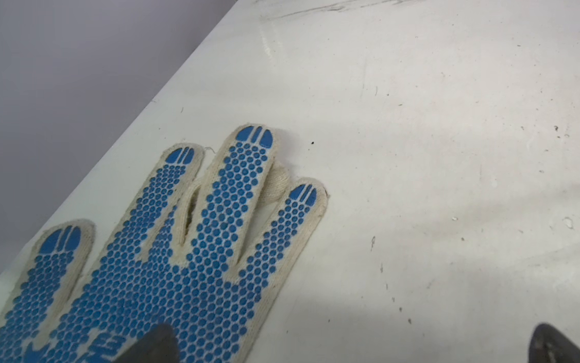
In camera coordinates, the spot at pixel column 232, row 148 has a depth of 20.1 cm.
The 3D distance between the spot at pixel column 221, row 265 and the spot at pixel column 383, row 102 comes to 14.0 cm.
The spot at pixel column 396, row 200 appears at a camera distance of 18.6 cm.
